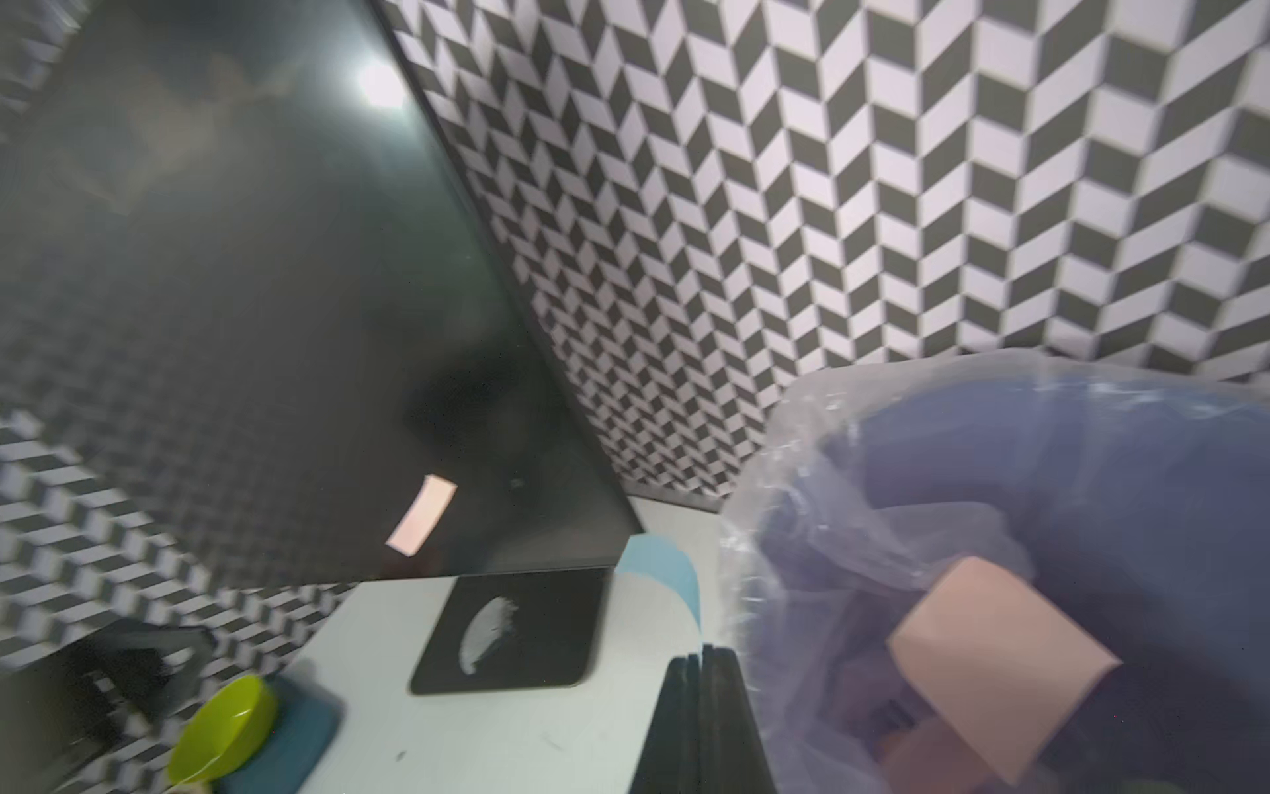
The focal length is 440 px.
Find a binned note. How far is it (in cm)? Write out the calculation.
Pixel: (997, 661)
Opposite edges: (942, 718), (1047, 600)
Size in the image = sqrt((1047 - 942)^2 + (718 - 600)^2) = 158 px
Physical size ≈ 7.4 cm
Depth = focal length * physical size / size in the image = 440 * 7.4 / 158 = 20.6 cm
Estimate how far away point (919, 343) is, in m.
0.34
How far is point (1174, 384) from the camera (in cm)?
19.6
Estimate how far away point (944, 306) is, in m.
0.32
